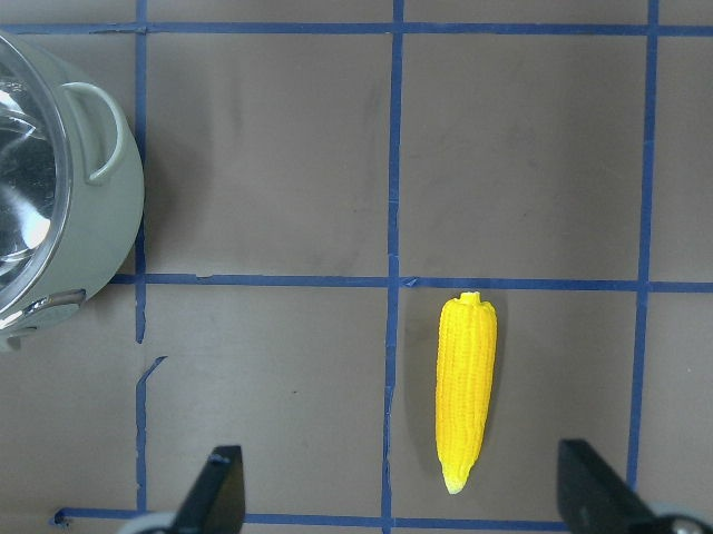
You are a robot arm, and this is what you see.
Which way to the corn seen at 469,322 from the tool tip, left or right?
right
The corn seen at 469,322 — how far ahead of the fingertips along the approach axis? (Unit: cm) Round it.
29
